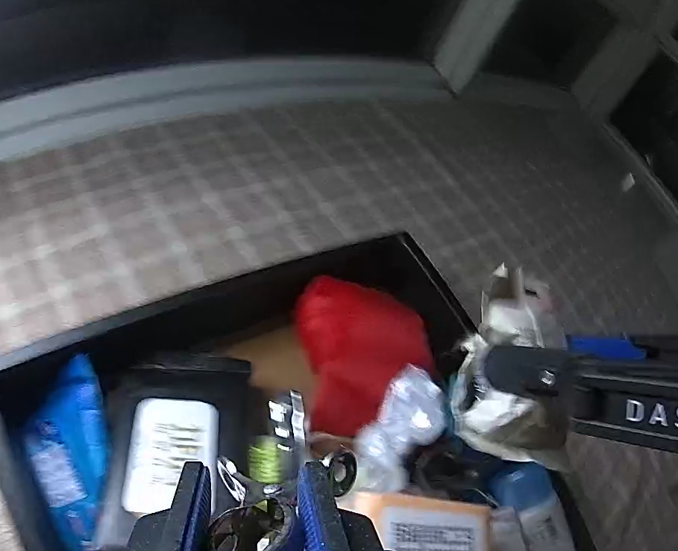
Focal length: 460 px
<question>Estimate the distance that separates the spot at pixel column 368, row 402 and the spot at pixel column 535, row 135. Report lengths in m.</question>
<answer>0.700 m.</answer>
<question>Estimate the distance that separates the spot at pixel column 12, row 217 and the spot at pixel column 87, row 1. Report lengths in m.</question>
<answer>0.208 m.</answer>
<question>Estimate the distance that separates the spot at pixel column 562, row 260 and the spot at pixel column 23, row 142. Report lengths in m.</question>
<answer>0.594 m.</answer>
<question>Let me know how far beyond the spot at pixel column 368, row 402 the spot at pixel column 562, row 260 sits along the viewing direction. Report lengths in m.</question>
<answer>0.279 m.</answer>
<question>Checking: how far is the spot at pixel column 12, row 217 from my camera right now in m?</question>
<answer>0.279 m.</answer>
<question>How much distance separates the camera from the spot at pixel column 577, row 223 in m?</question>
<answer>0.618 m.</answer>
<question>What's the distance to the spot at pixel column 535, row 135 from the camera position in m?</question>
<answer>0.758 m.</answer>
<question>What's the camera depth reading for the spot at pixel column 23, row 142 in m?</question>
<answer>0.321 m.</answer>
